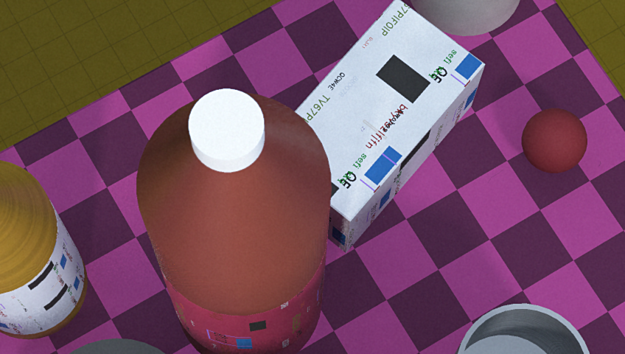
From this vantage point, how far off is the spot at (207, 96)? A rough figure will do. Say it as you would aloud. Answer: twenty-three inches
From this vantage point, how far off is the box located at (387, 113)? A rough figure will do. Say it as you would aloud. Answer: thirty-three inches
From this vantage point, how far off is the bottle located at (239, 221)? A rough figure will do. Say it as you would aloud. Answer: twenty-four inches
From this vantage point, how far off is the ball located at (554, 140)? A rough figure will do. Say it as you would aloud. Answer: thirty-four inches
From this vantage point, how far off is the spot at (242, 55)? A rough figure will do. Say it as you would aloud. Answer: thirty-six inches
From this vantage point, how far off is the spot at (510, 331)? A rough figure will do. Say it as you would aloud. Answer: thirty-four inches
